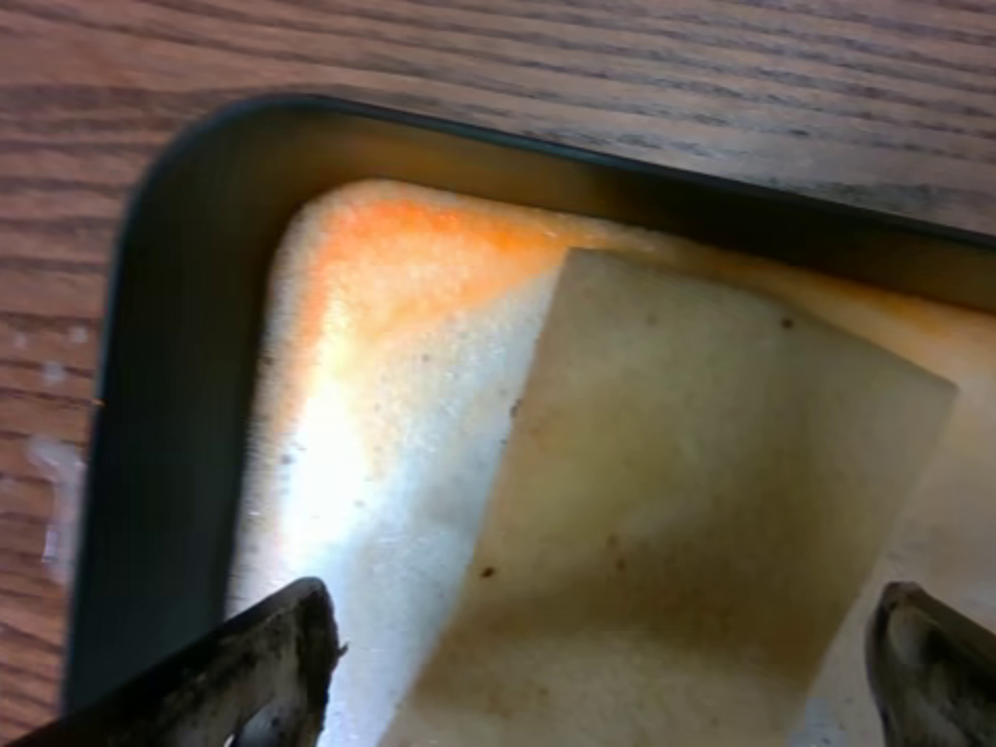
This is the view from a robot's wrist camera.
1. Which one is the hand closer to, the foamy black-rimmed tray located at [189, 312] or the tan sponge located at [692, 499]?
That's the tan sponge.
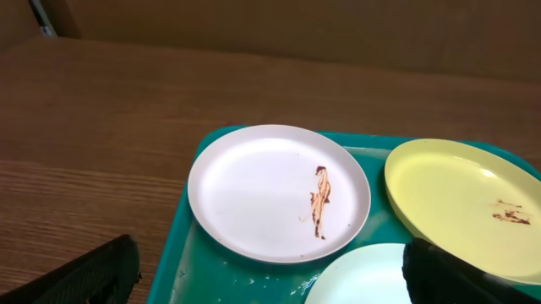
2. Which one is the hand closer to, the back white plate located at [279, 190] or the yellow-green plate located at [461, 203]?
That's the back white plate.
